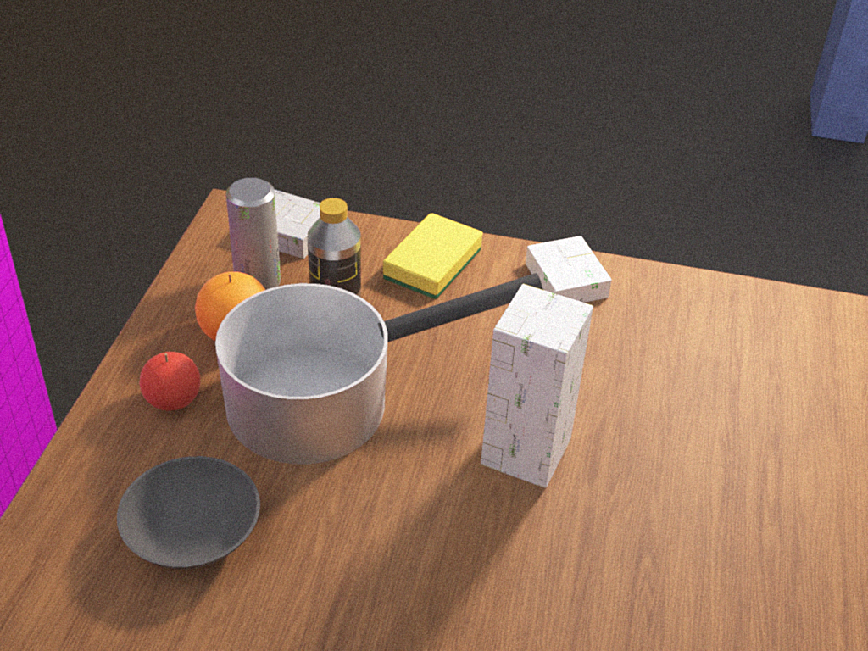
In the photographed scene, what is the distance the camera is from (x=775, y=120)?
9.687 feet

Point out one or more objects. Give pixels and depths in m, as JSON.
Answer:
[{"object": "pot", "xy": [319, 360], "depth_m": 1.260}, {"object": "can", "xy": [254, 230], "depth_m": 1.275}]

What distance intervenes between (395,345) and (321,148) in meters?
1.574

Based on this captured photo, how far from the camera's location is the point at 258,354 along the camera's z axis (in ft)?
4.084

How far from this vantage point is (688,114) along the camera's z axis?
2962 millimetres

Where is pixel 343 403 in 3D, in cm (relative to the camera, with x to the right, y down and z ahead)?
(-8.7, 7.5, 111.2)

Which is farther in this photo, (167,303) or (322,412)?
(167,303)

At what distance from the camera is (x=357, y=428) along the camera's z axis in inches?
45.30

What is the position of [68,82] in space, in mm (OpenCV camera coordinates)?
(-937, -622, 2965)

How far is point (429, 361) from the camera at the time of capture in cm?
127.1

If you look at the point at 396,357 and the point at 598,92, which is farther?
the point at 598,92

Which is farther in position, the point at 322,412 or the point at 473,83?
the point at 473,83

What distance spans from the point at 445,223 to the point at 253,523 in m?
0.505

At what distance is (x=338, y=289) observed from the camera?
1.209 metres

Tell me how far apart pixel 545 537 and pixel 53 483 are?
47.8 centimetres

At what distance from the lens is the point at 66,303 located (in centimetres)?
233.0

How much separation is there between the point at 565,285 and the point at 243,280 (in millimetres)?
367

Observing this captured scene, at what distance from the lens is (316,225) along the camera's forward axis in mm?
1274
